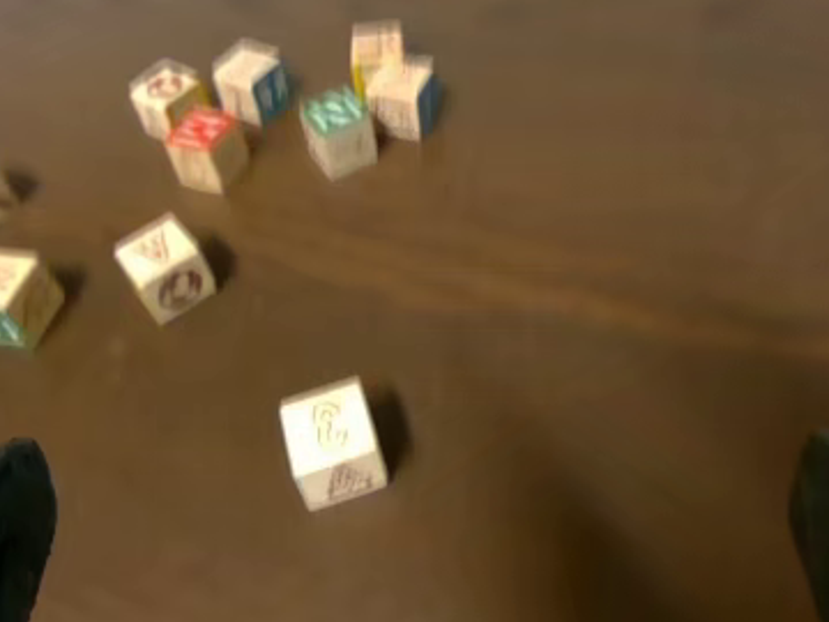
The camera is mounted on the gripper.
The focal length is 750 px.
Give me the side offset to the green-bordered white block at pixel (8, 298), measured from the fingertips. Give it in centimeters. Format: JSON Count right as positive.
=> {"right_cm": -17.6}
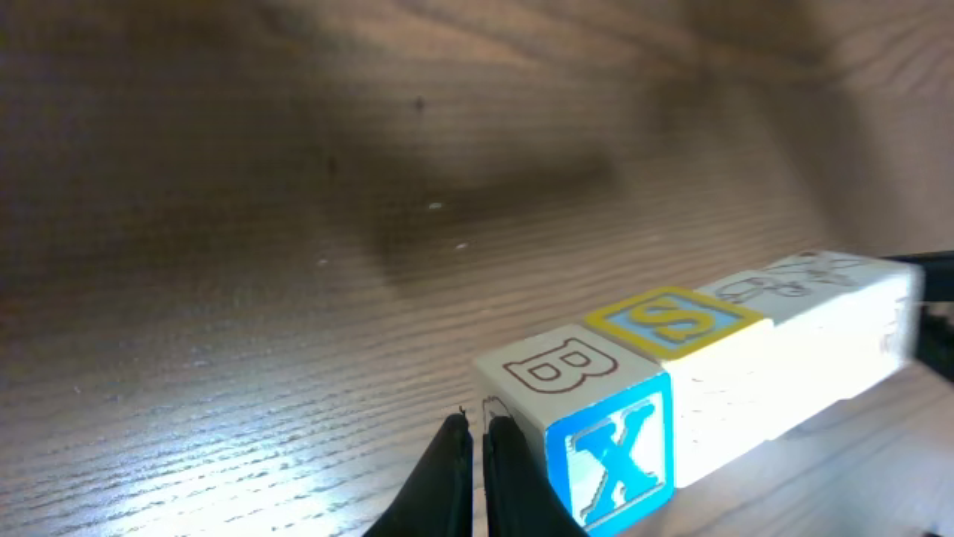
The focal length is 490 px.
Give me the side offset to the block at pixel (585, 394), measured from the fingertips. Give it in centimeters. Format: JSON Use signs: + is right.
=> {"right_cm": 2.0}
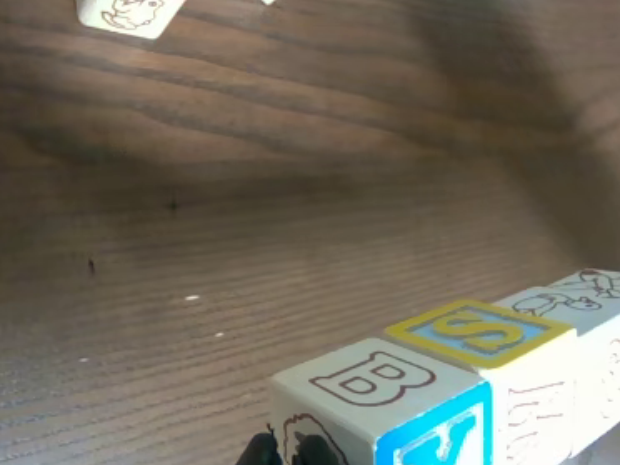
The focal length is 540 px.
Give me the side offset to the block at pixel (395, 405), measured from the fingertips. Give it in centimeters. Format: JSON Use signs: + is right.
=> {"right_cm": 1.8}
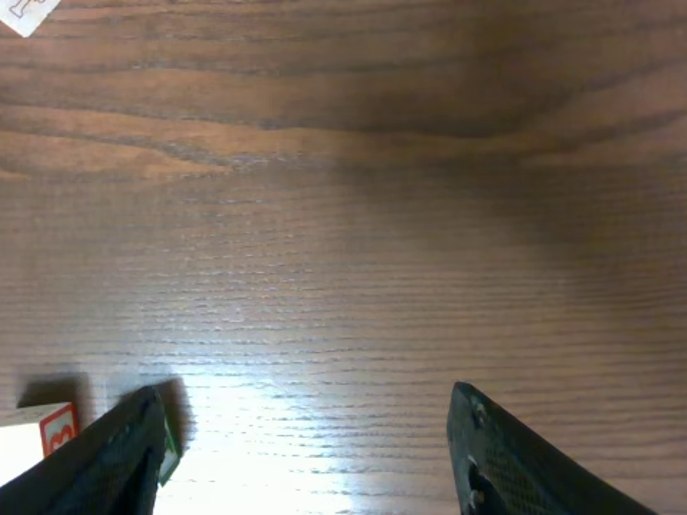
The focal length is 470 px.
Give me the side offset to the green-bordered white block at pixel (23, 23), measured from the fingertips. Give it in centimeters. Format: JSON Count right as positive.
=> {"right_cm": -13.4}
